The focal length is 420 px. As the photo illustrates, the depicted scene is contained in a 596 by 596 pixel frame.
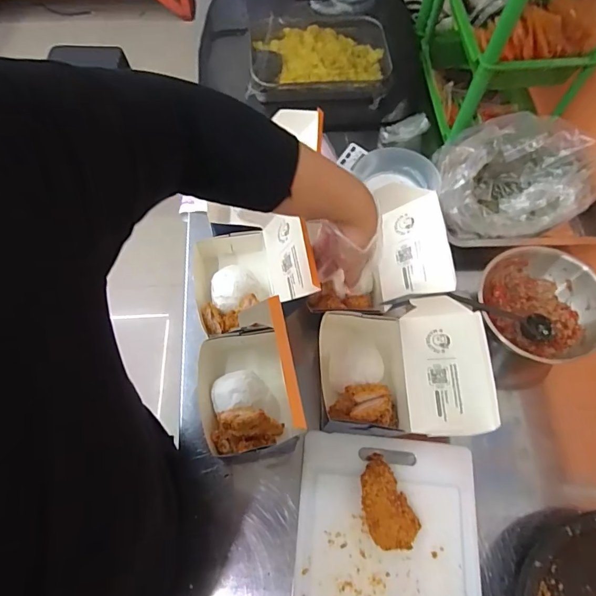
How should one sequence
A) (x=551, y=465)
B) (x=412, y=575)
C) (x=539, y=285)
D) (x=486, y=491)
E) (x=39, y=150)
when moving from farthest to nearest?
(x=486, y=491) > (x=551, y=465) > (x=539, y=285) > (x=412, y=575) > (x=39, y=150)

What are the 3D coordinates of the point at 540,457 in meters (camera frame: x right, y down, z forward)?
(0.532, 0.354, 0.919)

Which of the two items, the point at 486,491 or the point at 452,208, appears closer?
the point at 452,208

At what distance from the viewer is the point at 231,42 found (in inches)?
42.85

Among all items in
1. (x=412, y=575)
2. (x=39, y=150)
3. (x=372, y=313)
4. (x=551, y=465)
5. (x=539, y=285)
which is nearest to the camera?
(x=39, y=150)

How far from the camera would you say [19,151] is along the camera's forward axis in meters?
0.308

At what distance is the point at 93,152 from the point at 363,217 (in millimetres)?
290

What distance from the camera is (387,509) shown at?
54.1cm

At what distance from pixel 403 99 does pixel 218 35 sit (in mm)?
489

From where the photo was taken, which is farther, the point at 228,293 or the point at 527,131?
the point at 527,131

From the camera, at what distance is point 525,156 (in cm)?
81.4

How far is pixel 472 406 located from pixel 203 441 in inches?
15.44

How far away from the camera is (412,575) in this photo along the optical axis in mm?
529

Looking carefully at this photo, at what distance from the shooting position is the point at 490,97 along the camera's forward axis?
944 millimetres

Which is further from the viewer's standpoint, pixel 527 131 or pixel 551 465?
pixel 551 465

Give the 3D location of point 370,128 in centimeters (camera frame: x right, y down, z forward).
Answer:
(15.1, -35.1, 93.6)

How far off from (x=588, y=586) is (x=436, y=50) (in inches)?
40.70

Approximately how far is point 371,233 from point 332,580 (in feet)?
1.479

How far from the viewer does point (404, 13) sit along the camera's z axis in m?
1.091

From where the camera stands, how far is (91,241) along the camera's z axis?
0.392 meters

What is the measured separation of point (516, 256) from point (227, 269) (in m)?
0.474

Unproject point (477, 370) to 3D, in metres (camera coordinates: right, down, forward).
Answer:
(0.254, 0.106, 0.604)

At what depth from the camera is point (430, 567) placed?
0.533m
